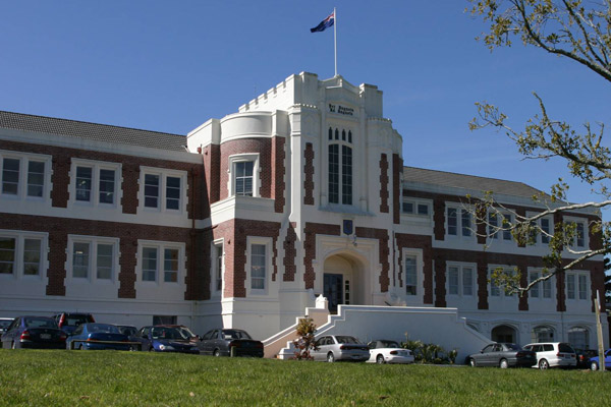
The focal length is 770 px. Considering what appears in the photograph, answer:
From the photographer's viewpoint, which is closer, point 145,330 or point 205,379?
point 205,379

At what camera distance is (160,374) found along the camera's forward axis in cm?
1415

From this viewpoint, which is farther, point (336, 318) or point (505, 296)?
point (505, 296)

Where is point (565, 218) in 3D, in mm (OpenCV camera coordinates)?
(17522, 994, 51750)

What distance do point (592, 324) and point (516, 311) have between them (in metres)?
6.69

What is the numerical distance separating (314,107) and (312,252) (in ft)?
23.7

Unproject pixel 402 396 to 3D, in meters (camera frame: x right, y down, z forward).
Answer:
(1.55, 3.08, 12.26)

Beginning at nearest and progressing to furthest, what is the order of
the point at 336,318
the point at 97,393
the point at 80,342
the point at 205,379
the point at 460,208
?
the point at 97,393, the point at 205,379, the point at 80,342, the point at 336,318, the point at 460,208

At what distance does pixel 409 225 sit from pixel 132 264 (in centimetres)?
1444

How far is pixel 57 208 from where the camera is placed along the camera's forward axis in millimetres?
35625

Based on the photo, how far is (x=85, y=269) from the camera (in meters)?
36.0

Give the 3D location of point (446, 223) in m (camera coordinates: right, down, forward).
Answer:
(8.71, 1.23, 47.47)

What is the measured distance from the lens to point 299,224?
1436 inches

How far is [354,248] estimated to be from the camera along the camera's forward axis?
37.8 metres

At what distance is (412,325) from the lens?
3544 centimetres

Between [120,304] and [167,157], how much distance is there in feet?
25.6

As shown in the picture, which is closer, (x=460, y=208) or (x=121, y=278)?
(x=121, y=278)

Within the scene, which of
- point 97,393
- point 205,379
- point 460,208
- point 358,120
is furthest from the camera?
point 460,208

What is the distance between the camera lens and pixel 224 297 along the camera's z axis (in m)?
35.2

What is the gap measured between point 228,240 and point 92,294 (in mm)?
6808

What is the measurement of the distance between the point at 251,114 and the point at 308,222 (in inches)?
239

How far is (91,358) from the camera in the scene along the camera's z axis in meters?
18.2

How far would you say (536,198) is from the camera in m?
18.3
